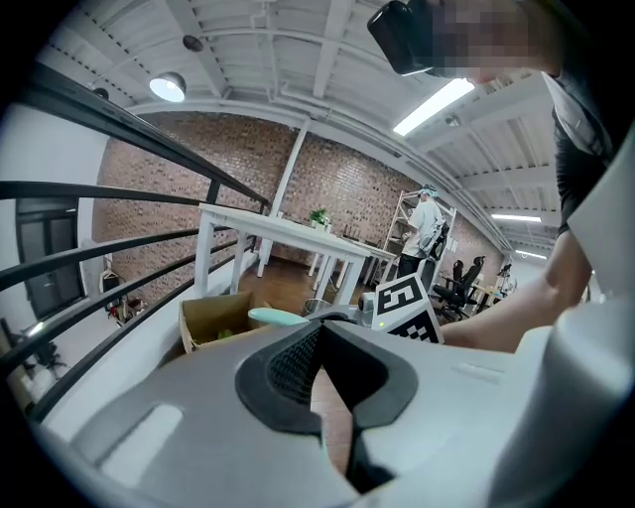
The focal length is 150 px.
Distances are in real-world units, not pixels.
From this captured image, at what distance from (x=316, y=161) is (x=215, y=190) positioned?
1883mm

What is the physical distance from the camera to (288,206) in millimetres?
2265

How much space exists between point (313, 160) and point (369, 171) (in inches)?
39.61

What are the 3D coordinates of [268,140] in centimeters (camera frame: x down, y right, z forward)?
(-176.7, -79.2, 196.7)

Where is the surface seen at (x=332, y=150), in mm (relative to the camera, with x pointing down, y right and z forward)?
(-1698, 233, 2196)

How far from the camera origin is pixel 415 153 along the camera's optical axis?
1.96m

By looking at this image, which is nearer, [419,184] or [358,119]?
[358,119]

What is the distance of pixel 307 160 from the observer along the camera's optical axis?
7.089ft

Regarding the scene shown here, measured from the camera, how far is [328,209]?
2393mm

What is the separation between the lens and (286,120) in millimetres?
1908

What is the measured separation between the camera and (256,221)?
1.853 feet

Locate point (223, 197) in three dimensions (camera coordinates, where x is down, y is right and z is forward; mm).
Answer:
(-849, -1474, 2023)

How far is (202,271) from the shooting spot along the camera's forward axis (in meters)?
0.59

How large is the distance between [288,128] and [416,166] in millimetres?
2392

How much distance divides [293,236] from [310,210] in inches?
72.86

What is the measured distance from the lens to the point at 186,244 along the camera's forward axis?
6.624 feet

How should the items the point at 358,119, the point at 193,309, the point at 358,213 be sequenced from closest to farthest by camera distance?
the point at 193,309, the point at 358,119, the point at 358,213

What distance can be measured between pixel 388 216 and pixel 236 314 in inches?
108.56

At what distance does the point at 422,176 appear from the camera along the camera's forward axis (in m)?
2.50

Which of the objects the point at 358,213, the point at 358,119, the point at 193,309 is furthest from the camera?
the point at 358,213

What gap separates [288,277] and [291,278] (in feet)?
0.14

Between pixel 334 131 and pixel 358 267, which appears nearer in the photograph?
pixel 358 267

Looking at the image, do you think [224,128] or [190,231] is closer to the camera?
[190,231]
